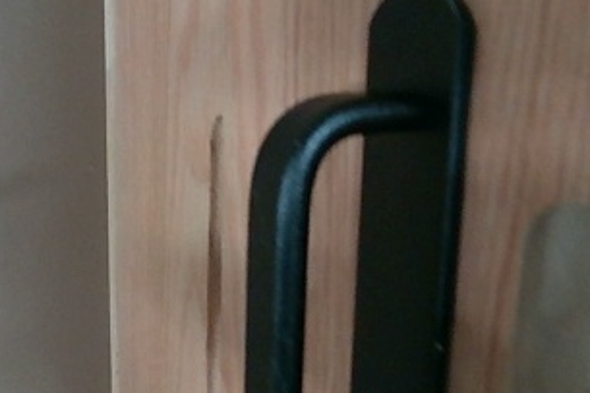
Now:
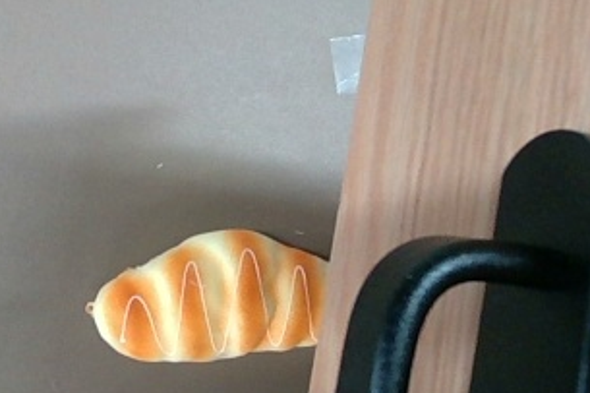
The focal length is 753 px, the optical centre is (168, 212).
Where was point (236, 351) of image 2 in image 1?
out of view
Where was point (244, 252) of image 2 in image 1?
out of view
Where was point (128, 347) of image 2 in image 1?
out of view
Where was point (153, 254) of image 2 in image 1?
out of view
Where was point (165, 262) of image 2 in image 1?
out of view
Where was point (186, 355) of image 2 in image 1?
out of view
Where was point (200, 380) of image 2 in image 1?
out of view
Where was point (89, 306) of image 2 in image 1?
out of view
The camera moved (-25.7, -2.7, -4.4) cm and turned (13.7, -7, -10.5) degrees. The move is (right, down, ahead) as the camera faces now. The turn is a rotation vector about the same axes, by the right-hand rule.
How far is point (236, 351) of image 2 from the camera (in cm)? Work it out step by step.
Same point in image 1: out of view, so can't triangulate
Depth ≈ 36.1 cm
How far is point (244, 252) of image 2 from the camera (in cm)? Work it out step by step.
Same point in image 1: out of view, so can't triangulate
Depth ≈ 35.9 cm
